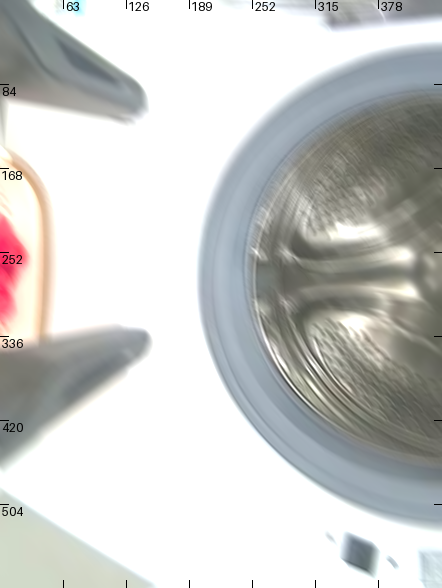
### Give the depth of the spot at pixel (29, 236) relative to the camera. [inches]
20.2 inches

